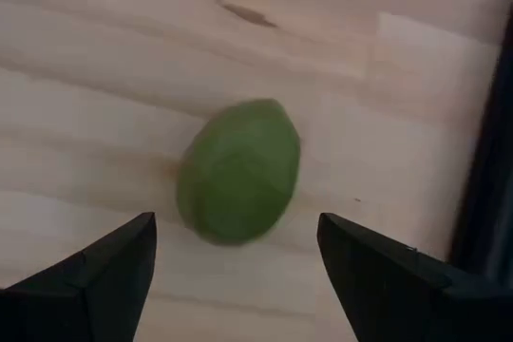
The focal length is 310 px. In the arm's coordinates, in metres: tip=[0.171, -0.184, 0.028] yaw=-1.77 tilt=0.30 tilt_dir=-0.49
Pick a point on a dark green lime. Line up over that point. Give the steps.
Dark green lime: pixel (238, 171)
Spot straight below the gripper: (243, 224)
Error right in the picture ≈ -0.002 m
Error up in the picture ≈ 0.019 m
Picture right, in the arm's axes = (cos(yaw), sin(yaw)) = (cos(-1.77), sin(-1.77)) = (-0.198, -0.980)
Picture up, in the arm's axes = (-sin(yaw), cos(yaw)) = (0.980, -0.198)
Move = error right × picture right + error up × picture up = -0.002 × (-0.198, -0.980) + 0.019 × (0.980, -0.198) = (0.019, -0.002) m
New position = tip + move = (0.171, -0.184) + (0.019, -0.002) = (0.190, -0.186) m
Distance to move = √(0.019² + (-0.002)²) = 0.019 m
Lined up before the move (within 0.02 m)? 0.019 < 0.02, so yes
